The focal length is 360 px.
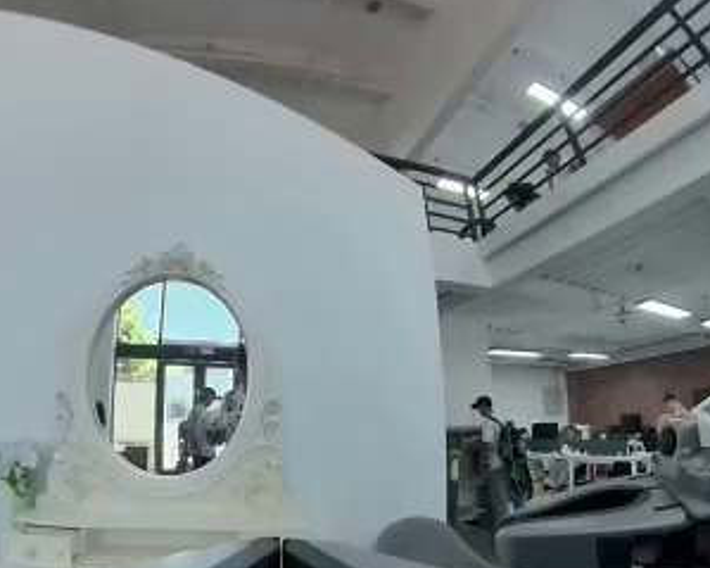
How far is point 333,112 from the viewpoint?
17.209 feet

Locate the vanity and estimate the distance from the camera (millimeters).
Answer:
[108, 526], 567 millimeters

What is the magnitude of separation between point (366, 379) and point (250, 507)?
530 millimetres

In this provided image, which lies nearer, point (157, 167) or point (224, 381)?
point (224, 381)

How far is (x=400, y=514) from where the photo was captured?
1.006 metres

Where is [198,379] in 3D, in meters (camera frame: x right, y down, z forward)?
(-0.443, 0.262, 0.928)

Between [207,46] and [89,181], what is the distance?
4.409 metres

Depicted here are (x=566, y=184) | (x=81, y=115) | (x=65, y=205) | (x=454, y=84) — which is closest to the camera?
(x=65, y=205)

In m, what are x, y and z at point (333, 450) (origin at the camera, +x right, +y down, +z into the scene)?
(-0.052, 0.485, 0.979)

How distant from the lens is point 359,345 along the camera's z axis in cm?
115.2

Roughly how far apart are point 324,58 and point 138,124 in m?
4.196

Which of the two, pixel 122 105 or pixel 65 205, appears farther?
pixel 122 105

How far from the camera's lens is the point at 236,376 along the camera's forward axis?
38.28 inches

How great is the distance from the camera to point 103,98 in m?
1.129

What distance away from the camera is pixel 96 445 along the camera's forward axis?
0.706 m

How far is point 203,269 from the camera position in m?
0.995

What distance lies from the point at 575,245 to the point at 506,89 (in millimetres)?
2958

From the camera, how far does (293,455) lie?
91.9 centimetres
